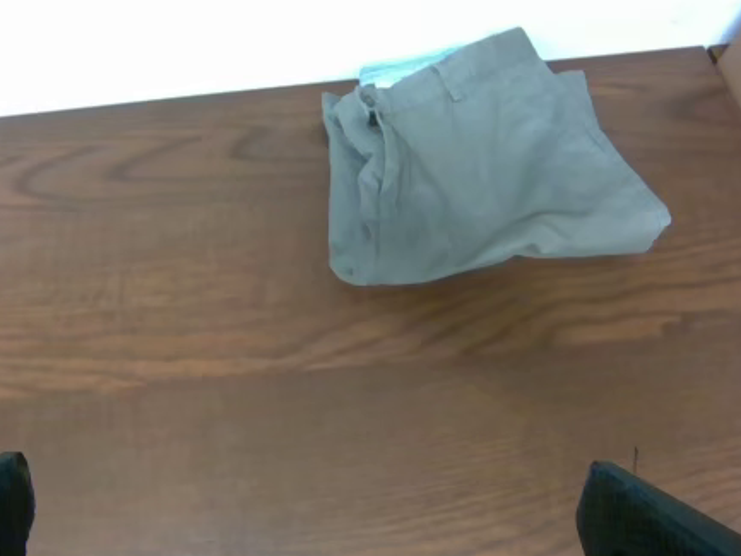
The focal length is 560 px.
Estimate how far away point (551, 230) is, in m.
0.484
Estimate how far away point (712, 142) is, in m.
0.583
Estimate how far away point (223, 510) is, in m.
0.447
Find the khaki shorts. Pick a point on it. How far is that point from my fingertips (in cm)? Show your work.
Where the fingertips would meet: pixel (305, 502), depth ≈ 9.5 cm
Khaki shorts: pixel (485, 178), depth ≈ 53.8 cm
Forward = object depth - fingertip depth = 53.8 - 9.5 = 44.3 cm
Right of the fingertips ≈ 17.4 cm
Down from the fingertips ≈ -15.1 cm
Distance = sqrt(forward^2 + right^2 + down^2) = sqrt(44.3^2 + 17.4^2 + (-15.1)^2) = 49.9 cm
